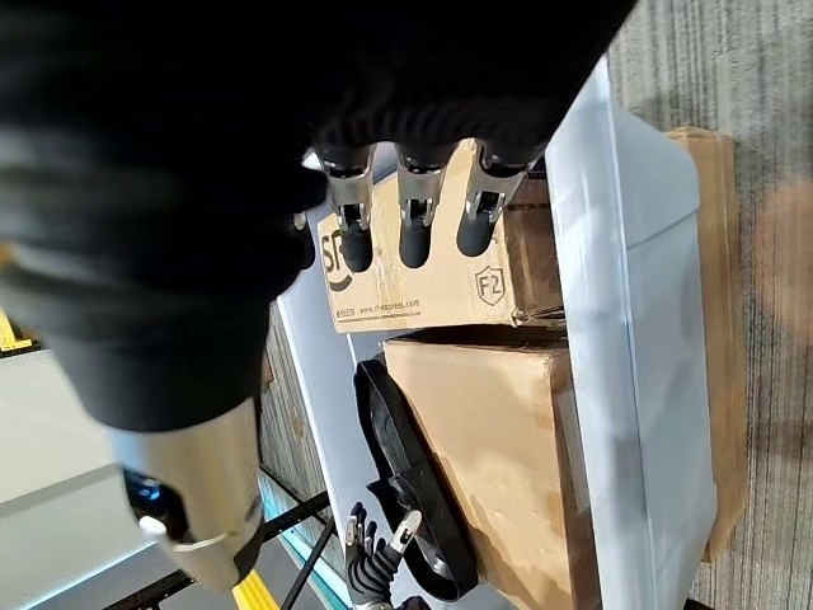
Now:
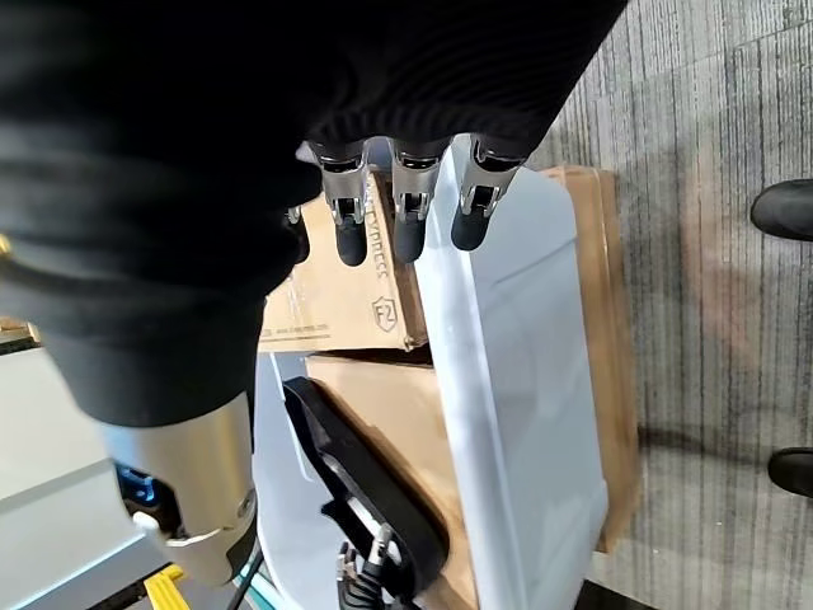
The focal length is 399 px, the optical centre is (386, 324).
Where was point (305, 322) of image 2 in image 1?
[393, 299]
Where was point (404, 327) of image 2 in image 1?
[513, 299]
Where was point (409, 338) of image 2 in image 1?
[518, 312]
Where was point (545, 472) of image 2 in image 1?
[663, 470]
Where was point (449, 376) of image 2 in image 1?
[587, 352]
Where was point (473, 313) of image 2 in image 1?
[622, 278]
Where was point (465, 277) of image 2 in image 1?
[616, 236]
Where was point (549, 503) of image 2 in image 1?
[666, 505]
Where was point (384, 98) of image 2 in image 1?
on the gripper
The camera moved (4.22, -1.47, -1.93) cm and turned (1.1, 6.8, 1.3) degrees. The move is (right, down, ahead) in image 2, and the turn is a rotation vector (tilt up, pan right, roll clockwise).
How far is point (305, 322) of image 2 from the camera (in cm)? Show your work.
Match in image 1: (393, 299)
Lens distortion: small
Without the rotation = (393, 299) rotated by (-1.1, -6.8, -1.3) degrees = (345, 307)
Shift in x = 345 - 305 = 40 px
Pixels from centre = 345 - 386 = -41 px
Depth = (focal length × move right - pixels from centre × move ahead) / shift = (399 × 4.22 - (-41) × (-1.93)) / 40 = (1683.78 - 79.13) / 40 = 1604.65 / 40 = 40.1 cm
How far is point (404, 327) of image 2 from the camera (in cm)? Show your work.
Match in image 1: (513, 299)
Lens distortion: small
Without the rotation = (513, 299) rotated by (-1.1, -6.8, -1.3) degrees = (462, 305)
Shift in x = 462 - 404 = 58 px
Pixels from centre = 462 - 386 = 76 px
Depth = (focal length × move right - pixels from centre × move ahead) / shift = (399 × 4.22 - 76 × (-1.93)) / 58 = (1683.78 - (-146.68)) / 58 = 1830.46 / 58 = 31.6 cm
